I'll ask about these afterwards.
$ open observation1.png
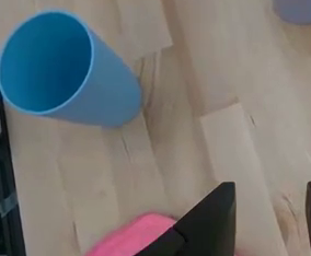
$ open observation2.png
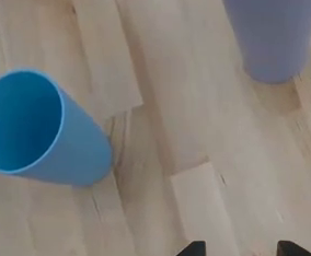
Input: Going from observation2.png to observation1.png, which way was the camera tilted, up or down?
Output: down
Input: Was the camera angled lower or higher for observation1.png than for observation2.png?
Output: lower
